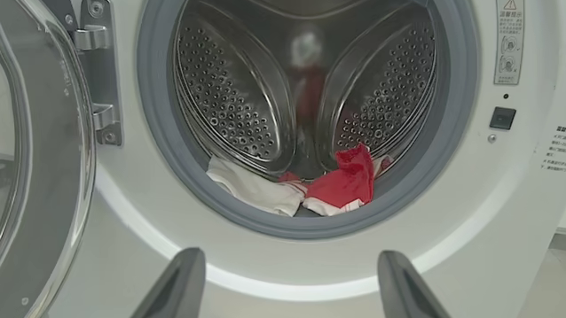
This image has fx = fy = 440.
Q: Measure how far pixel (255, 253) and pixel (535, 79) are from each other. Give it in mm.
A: 347 mm
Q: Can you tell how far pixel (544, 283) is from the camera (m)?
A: 1.020 m
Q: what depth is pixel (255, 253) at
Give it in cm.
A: 51.0 cm
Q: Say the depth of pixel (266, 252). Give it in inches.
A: 20.0 in
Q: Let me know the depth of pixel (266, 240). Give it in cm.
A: 50.5 cm
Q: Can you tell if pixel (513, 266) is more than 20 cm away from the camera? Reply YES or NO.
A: YES
